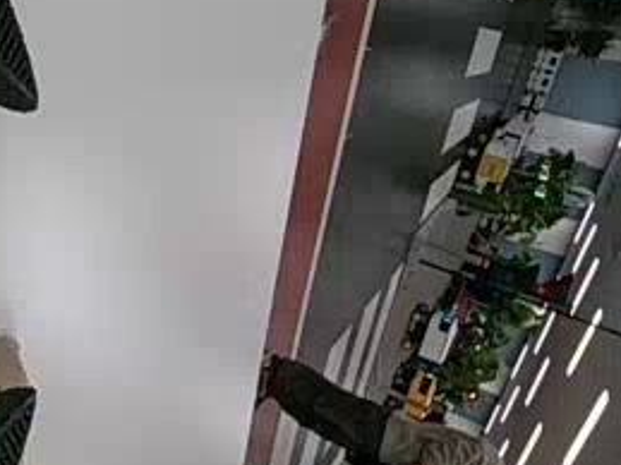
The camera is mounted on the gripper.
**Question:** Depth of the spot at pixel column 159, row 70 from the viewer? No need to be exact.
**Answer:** 0.4 m

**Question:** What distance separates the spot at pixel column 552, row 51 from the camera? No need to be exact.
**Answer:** 9.9 m

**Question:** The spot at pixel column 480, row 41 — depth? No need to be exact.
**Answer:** 6.2 m

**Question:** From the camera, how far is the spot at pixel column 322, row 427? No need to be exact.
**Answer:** 2.8 m

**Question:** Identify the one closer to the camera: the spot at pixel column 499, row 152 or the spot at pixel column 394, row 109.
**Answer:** The spot at pixel column 394, row 109

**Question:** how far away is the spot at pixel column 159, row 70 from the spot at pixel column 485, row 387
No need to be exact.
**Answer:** 9.8 m

